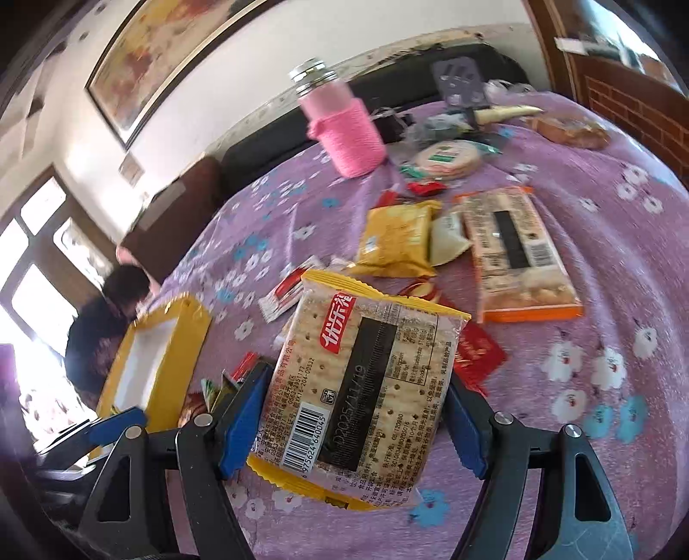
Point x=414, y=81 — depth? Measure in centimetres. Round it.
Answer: 96
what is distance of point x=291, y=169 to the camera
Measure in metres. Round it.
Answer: 0.53
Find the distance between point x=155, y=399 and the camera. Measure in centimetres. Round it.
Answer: 19
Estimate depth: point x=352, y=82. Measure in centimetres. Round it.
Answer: 105
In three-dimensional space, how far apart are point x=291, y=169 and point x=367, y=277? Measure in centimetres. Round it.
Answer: 44
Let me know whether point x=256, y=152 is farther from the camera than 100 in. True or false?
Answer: false
